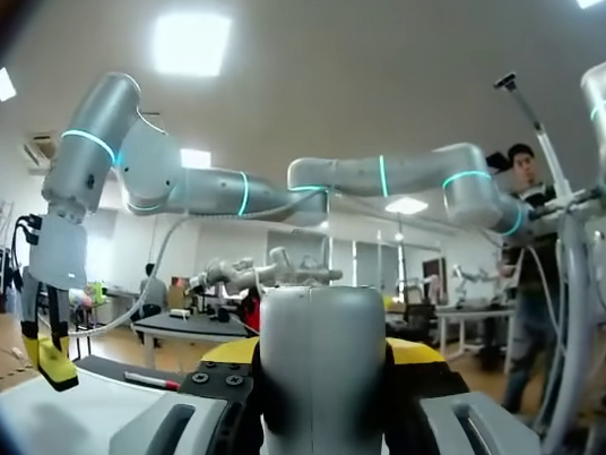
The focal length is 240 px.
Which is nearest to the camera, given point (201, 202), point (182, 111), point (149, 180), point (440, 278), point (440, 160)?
point (149, 180)

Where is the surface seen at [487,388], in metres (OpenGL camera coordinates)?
(1.646, -1.475, -1.305)

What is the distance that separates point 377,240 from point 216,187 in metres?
4.77

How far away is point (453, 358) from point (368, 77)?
139.05 inches

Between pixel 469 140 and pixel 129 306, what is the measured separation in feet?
19.23

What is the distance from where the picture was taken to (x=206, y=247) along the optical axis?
4.37m

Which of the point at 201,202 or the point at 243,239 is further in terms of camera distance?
the point at 243,239

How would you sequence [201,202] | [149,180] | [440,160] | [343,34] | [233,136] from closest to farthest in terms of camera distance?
[149,180], [201,202], [440,160], [343,34], [233,136]

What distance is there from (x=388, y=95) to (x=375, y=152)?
924 mm

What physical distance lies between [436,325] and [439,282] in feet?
5.33

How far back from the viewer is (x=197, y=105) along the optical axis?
200.3 centimetres

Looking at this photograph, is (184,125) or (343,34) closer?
(343,34)

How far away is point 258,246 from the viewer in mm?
4822

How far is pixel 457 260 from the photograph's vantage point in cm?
417.7

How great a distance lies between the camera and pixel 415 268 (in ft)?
15.41

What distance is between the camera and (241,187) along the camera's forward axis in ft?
1.48

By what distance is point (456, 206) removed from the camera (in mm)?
433

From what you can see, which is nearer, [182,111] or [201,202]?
[201,202]

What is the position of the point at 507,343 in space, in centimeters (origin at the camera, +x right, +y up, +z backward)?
(260.4, -149.6, -196.8)

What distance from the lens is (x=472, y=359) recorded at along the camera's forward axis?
2.23m

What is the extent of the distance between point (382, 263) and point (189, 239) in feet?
12.80

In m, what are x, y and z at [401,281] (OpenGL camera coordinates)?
(2.067, -1.128, -4.637)

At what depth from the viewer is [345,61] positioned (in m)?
1.55
